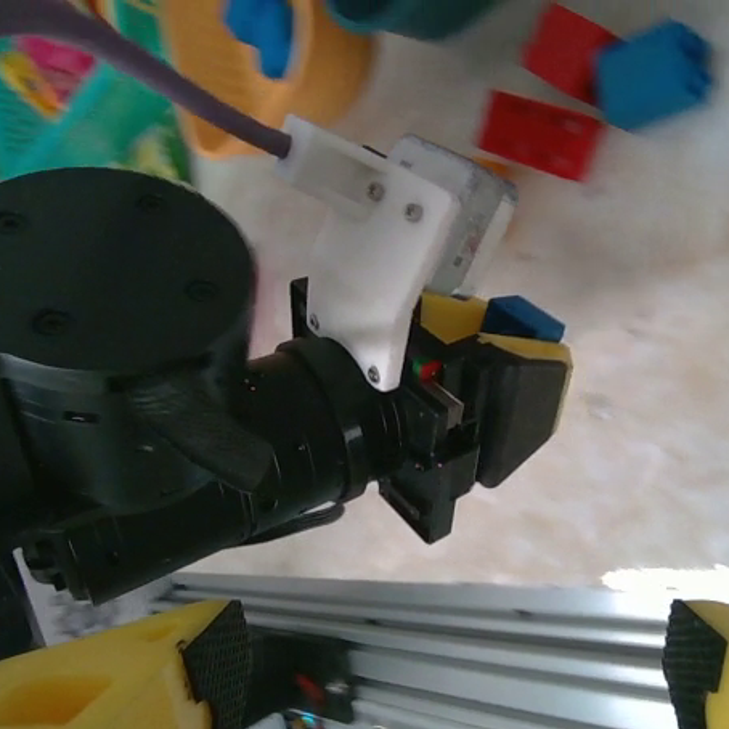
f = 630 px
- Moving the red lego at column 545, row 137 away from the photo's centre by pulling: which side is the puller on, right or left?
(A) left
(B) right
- (B)
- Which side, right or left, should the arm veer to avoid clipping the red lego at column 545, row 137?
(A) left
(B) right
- (A)
